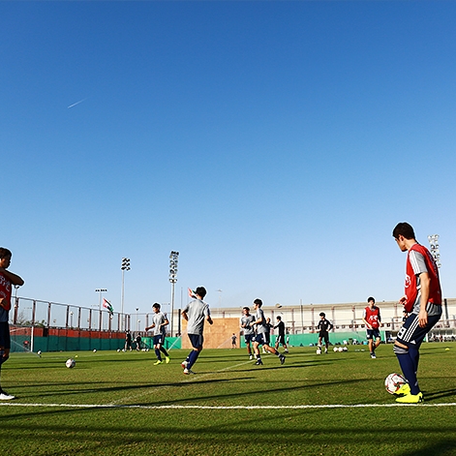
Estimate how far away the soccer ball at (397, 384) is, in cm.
572.7
